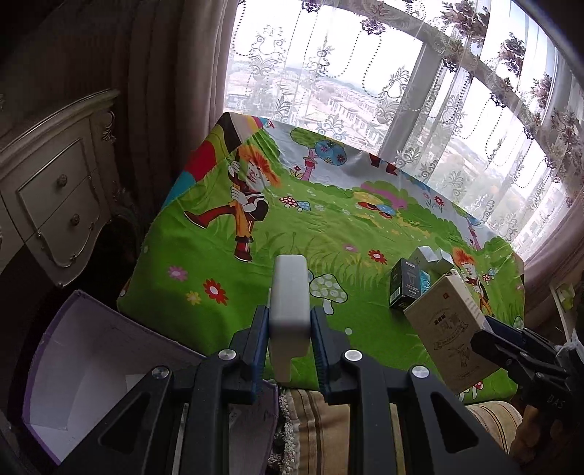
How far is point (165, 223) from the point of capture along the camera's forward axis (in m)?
0.255

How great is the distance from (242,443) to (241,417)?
3.7 centimetres

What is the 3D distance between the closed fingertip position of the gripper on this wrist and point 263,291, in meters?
0.159

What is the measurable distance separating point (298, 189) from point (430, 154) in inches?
19.22

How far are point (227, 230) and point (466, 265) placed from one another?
605mm

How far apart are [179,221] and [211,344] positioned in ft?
0.529

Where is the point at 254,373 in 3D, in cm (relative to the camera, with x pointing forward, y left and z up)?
(7.3, 1.2, -4.4)

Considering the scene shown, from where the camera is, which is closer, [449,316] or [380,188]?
[449,316]

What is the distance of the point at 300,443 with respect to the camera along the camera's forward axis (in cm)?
15.2

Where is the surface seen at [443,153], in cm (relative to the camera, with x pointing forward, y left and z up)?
(56.2, -51.8, 32.9)

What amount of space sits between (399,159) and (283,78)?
1.485 feet

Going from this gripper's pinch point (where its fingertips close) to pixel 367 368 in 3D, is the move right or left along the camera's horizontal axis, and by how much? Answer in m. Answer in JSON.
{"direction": "right", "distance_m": 0.029}

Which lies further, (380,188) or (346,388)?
(380,188)

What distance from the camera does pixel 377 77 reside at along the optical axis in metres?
0.467

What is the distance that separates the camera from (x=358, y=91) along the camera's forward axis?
51.6cm

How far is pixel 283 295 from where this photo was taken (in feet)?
0.394

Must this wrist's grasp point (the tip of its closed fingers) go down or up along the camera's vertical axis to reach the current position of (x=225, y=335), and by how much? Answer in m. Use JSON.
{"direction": "down", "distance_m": 0.057}

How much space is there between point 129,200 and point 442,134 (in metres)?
1.005

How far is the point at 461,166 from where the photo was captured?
0.561m

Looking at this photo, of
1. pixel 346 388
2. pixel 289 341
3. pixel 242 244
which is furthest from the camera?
pixel 242 244

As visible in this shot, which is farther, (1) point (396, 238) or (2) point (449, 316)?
(1) point (396, 238)

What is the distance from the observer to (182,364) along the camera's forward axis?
224mm

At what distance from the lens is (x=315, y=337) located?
3.79 inches

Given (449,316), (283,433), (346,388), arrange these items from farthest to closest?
(283,433) → (449,316) → (346,388)

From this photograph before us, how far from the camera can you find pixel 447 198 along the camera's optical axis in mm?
628

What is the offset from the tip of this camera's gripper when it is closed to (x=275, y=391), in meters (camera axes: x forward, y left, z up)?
(0.071, 0.012, -0.109)

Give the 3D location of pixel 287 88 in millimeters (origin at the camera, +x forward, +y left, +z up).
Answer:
(553, 1, 500)
